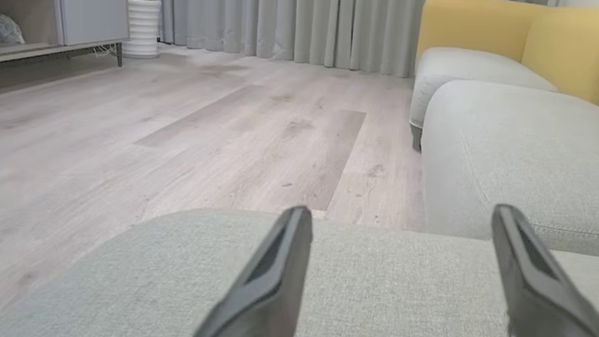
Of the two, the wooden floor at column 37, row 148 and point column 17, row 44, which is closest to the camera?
That's the wooden floor at column 37, row 148.
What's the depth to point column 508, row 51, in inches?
Approximately 101 inches.
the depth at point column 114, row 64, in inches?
It's 117 inches away.
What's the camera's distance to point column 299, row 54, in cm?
Estimated at 373 centimeters.
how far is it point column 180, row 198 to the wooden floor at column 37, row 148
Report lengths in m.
About 0.60 meters, straight-line.
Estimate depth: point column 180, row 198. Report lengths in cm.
Approximately 130 centimeters.
